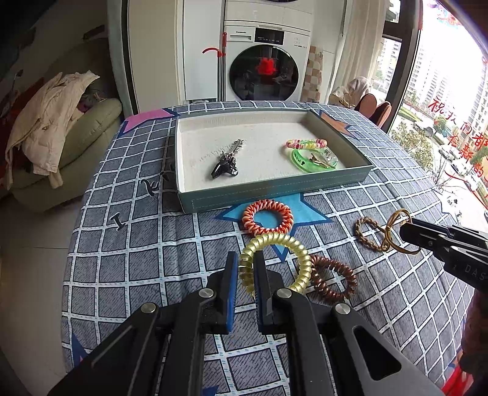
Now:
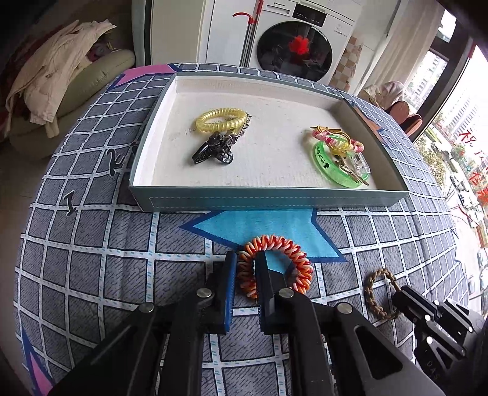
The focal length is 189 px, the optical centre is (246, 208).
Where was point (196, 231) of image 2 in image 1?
[225, 219]
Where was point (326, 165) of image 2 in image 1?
[303, 163]
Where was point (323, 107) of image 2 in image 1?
[296, 121]
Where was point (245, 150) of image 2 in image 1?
[245, 164]
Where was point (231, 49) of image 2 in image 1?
[206, 82]
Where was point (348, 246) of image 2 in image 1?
[332, 212]
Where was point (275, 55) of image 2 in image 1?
[246, 80]
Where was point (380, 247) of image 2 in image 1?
[359, 210]
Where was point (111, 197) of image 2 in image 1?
[157, 210]
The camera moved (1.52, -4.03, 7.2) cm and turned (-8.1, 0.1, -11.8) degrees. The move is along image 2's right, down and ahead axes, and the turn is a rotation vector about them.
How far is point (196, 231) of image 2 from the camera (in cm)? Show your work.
In image 1: (225, 219)
Lens distortion: small
Without the rotation = (225, 219) rotated by (8.1, -0.1, 11.8) degrees = (226, 188)
Parallax in y = 188 − 231 = -43 px
Pixels from centre = 188 − 208 = -20 px
Depth = (focal length × move down − pixels from centre × move ahead) ÷ parallax = (189 × (-4.03) − (-20) × 7.2) ÷ (-43) = (-761.67 − (-144)) ÷ (-43) = -617.67 ÷ (-43) = 14.4 cm
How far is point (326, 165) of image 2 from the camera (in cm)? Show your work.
In image 1: (303, 163)
Lens distortion: too large to triangulate
Depth ≈ 18.7 cm
